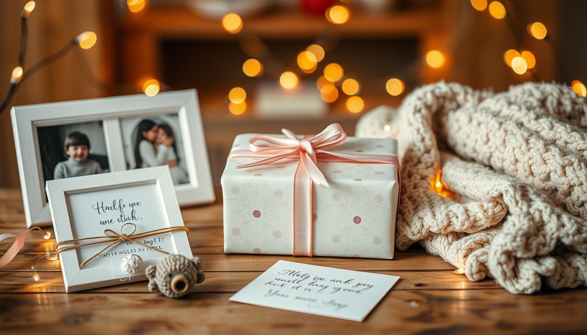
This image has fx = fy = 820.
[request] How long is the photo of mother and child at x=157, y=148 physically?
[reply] Approximately 9.5 cm.
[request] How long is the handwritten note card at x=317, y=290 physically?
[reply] Approximately 15.9 cm.
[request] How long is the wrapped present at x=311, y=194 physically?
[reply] Approximately 19.1 cm.
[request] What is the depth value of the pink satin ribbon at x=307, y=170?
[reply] 88.9 cm from the camera.
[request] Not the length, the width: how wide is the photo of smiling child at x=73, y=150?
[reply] Looks like 8.2 cm.
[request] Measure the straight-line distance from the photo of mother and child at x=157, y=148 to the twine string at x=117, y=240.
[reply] Best guess: 19.8 cm.
